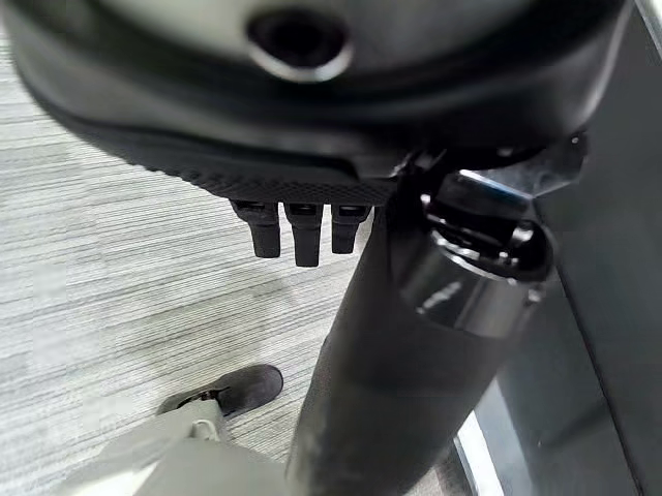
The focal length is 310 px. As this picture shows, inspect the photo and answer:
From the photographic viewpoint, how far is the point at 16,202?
0.521m

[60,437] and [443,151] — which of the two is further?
[60,437]

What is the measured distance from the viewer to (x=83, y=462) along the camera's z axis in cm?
48.5

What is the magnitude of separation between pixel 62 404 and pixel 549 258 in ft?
2.263

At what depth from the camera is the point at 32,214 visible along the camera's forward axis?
52.5 centimetres

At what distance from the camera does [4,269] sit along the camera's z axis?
49.9 centimetres

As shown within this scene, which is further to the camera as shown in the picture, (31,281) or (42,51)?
(31,281)

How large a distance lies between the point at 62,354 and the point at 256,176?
25.11 inches

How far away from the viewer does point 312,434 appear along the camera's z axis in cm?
10.5

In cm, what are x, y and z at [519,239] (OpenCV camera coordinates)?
(3.6, -0.4, 6.5)

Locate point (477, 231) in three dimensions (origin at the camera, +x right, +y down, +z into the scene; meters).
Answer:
(0.027, -0.006, 0.065)

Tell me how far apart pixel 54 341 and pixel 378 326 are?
2.143 ft

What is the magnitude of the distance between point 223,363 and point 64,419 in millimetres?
246

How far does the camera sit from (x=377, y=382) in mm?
79

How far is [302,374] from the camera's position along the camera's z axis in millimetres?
601

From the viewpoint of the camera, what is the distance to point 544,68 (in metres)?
0.047

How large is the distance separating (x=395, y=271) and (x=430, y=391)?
3.1 centimetres

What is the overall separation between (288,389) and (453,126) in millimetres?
610

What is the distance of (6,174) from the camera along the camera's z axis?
525 mm

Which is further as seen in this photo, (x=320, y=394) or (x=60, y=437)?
(x=60, y=437)

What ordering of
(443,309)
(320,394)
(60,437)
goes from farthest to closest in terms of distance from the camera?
1. (60,437)
2. (320,394)
3. (443,309)

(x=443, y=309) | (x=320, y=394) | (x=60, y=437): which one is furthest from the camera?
(x=60, y=437)

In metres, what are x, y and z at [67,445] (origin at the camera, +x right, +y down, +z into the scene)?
(-0.437, 0.292, 0.485)
